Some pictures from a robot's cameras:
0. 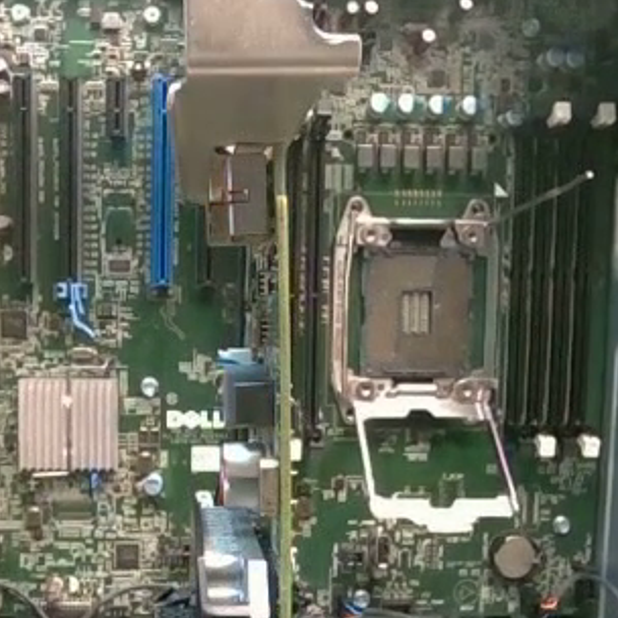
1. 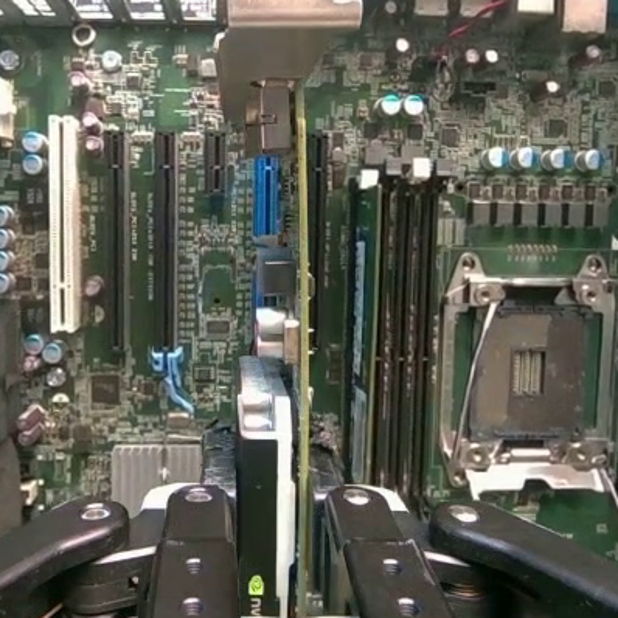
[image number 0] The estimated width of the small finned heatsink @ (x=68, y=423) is 4.4 cm.
